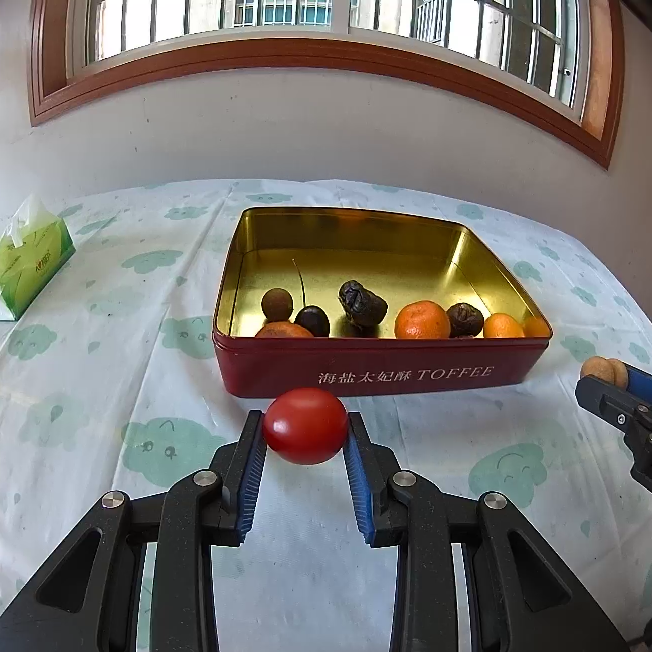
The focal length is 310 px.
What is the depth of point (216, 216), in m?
0.370
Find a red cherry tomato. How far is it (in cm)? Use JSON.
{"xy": [305, 426], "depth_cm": 10.2}
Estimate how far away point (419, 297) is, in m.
0.269
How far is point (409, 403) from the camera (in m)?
0.189
